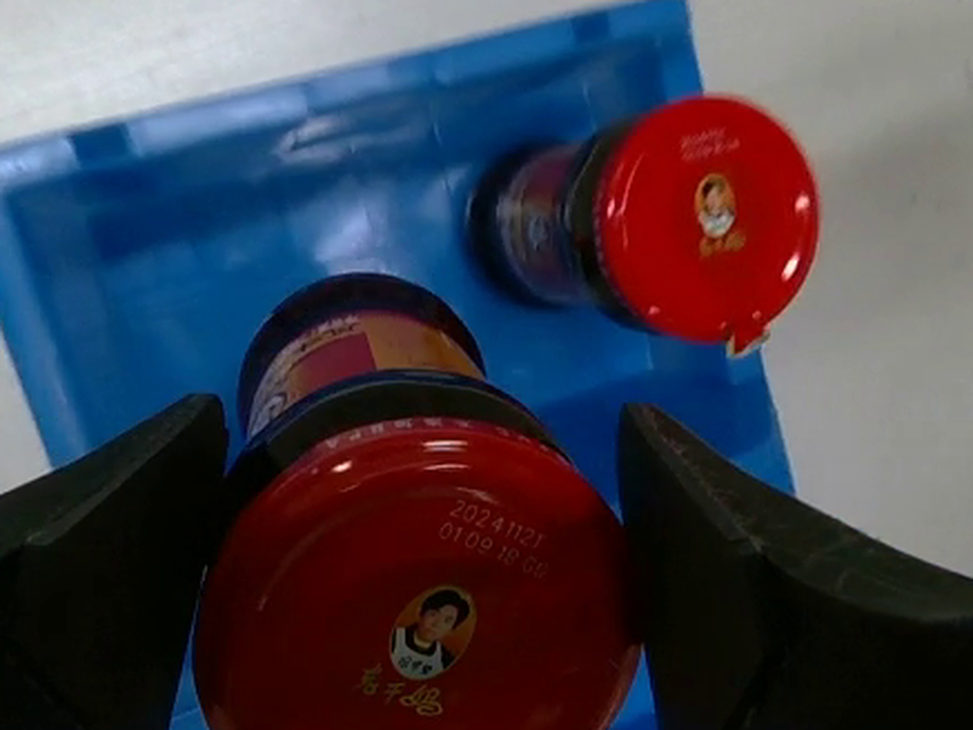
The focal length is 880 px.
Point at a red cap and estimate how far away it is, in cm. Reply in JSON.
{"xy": [415, 648], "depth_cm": 11.9}
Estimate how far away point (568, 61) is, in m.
0.25
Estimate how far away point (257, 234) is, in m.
0.33
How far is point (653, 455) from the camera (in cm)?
12.1
